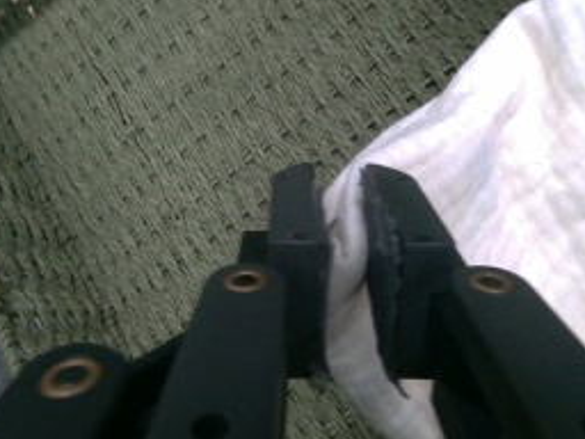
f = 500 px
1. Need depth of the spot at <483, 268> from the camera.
7.8 cm
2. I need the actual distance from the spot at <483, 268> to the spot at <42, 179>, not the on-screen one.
25.4 cm
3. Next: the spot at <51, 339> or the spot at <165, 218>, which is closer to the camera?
the spot at <51, 339>
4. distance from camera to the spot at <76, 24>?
27.9 cm
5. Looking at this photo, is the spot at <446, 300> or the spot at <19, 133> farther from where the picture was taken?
the spot at <19, 133>
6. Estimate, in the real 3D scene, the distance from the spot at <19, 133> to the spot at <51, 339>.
13.7 cm
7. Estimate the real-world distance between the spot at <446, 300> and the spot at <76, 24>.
27.8 cm
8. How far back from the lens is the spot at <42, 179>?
26.9 cm
